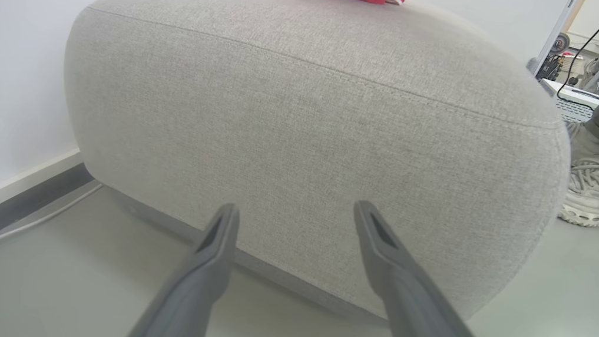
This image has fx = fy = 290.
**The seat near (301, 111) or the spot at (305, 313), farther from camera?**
the spot at (305, 313)

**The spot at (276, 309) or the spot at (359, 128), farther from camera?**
the spot at (276, 309)

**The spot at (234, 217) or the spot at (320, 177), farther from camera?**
the spot at (320, 177)

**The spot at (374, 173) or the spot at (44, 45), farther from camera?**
the spot at (44, 45)

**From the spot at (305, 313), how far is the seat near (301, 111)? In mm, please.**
~294 mm

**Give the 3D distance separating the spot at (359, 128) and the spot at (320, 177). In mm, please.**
~54 mm

